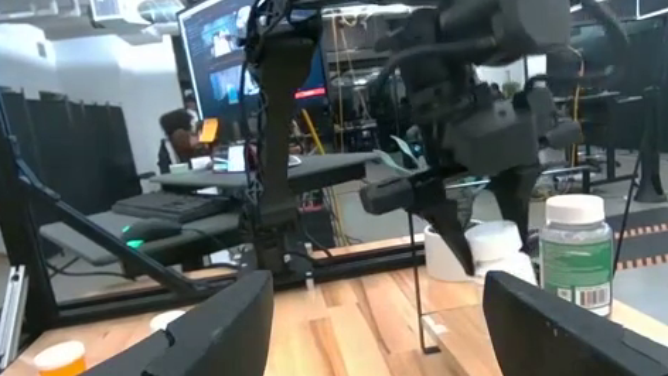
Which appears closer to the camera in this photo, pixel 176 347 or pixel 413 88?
pixel 176 347

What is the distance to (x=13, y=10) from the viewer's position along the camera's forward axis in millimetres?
4428

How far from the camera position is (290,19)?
0.55 m

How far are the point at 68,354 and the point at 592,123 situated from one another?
4.27 metres

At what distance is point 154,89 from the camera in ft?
15.94

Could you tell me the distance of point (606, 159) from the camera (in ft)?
12.65

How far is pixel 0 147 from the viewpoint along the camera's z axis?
0.66 metres

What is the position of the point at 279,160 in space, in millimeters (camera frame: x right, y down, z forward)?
(-79, -39, 667)

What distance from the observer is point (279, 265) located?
0.74 m

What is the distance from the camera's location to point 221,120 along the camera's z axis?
1.45 m

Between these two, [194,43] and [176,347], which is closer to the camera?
[176,347]

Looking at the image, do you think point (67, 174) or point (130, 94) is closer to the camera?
point (67, 174)

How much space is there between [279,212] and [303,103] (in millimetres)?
534

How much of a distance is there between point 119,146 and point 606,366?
543.5cm

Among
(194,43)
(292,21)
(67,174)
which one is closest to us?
(292,21)

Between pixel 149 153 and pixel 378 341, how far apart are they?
191.16 inches

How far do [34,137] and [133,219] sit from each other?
3.55 meters

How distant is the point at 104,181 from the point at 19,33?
1.61 meters

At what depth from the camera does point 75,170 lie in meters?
4.28

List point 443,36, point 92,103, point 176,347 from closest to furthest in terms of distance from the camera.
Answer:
point 176,347, point 443,36, point 92,103

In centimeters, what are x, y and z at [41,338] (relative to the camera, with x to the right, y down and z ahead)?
(-43.4, 22.4, 67.0)

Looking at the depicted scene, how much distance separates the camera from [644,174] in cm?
358.4

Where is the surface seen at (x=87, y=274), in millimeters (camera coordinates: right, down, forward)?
(-433, 153, 797)
